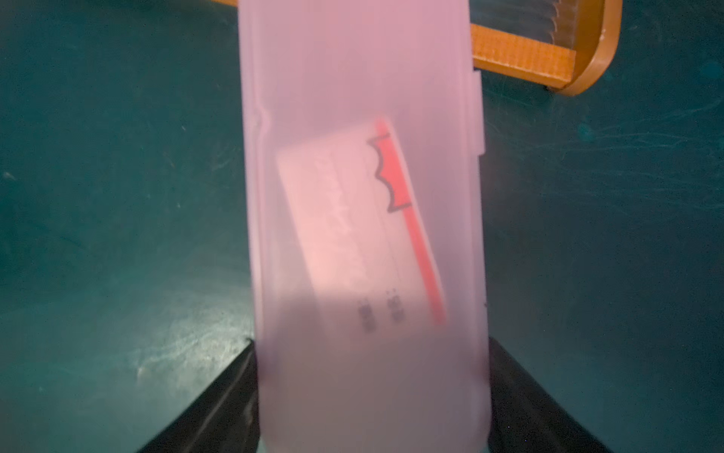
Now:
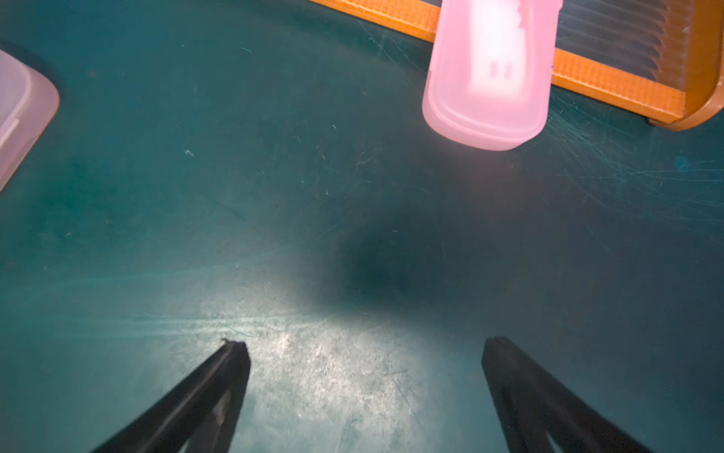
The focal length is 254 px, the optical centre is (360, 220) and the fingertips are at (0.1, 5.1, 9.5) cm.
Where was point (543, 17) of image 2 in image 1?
out of view
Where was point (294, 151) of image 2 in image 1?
[137, 161]
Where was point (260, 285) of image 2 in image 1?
[104, 320]
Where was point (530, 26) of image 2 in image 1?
out of view
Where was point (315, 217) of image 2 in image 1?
[165, 235]
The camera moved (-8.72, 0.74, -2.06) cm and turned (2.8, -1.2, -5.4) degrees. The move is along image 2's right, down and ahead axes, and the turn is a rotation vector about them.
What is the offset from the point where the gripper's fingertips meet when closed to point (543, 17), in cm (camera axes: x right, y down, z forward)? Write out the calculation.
Match in image 1: out of view, so can't triangulate
Estimated depth ≈ 16.7 cm
Right of the camera ≈ 12.1 cm
Down from the camera ≈ -12.4 cm
Offset = (right, down, depth) - fingertips = (12.1, -12.4, 16.7) - (0.1, 5.1, 9.5) = (12.0, -17.5, 7.2) cm
Would closing now pinch that exact spot? no
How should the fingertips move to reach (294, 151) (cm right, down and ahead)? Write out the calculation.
Match in image 1: (137, 161)
Lens distortion: small
Corrected for the turn = (137, 161) rotated by (-2.8, 1.2, 5.4) degrees = (155, 155)
Parallax in x = 155 - 294 = -139 px
Pixels from centre = 155 - 360 = -205 px
Depth = (focal length × move right - pixels from centre × move ahead) / parallax = (254 × (-8.72) - (-205) × (-2.06)) / (-139) = (-2214.88 - 422.3) / (-139) = -2637.18 / (-139) = 19.0 cm
Right of the camera ≈ -4.9 cm
Down from the camera ≈ -4.8 cm
Offset = (right, down, depth) - fingertips = (-4.9, -4.8, 19.0) - (0.1, 5.1, 9.5) = (-5.0, -9.9, 9.5) cm
Would closing now pinch that exact spot? no
